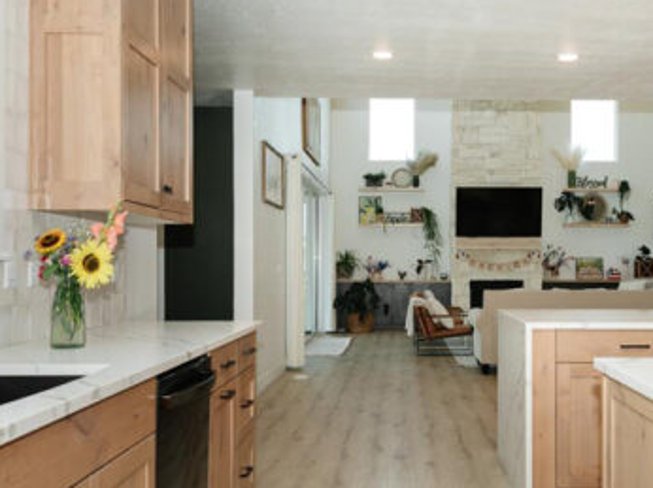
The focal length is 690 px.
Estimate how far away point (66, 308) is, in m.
2.178
